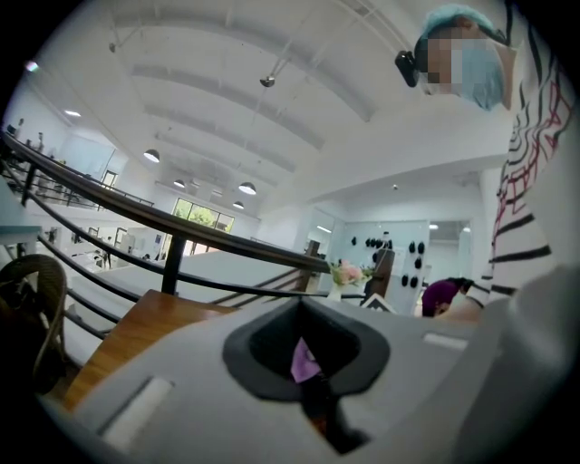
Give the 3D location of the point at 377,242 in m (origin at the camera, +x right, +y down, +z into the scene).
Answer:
(2.574, 0.328, 3.862)

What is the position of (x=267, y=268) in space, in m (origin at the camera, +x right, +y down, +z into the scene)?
(-0.440, 0.612, 2.202)

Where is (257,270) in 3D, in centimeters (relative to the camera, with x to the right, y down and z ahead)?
(-57.8, 61.4, 208.5)

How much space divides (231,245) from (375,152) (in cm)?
242.6

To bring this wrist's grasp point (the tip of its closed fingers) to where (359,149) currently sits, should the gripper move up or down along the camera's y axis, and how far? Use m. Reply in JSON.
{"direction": "up", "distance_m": 1.582}

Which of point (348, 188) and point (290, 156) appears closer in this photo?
point (348, 188)

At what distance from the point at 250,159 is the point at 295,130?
1.99 meters

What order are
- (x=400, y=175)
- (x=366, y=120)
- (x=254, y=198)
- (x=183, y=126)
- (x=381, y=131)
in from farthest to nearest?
(x=254, y=198), (x=183, y=126), (x=366, y=120), (x=381, y=131), (x=400, y=175)

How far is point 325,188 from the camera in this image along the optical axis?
8.848 ft

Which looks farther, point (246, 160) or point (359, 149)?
point (246, 160)

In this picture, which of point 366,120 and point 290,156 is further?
point 290,156

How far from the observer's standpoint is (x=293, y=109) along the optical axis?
2.62 metres

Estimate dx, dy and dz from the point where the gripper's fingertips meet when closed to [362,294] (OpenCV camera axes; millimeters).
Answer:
(737, 634, 1235)

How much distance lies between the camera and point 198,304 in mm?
521

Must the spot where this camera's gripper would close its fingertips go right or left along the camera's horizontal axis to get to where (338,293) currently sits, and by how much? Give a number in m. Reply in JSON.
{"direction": "right", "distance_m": 0.223}

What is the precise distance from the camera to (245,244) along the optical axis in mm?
635

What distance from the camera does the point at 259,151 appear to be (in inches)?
159.96

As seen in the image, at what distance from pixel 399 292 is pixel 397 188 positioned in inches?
111.28

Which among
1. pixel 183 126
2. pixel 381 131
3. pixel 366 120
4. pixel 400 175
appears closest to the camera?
pixel 400 175

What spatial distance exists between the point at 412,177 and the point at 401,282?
288.8 cm

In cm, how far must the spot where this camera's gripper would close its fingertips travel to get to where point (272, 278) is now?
223.3

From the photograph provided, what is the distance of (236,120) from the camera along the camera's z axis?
9.942ft

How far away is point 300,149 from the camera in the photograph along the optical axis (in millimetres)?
3764

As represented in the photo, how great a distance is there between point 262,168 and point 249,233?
2731mm

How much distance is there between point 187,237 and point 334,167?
9.455ft

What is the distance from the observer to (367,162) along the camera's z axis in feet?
6.34

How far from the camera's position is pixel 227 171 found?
4.91 m
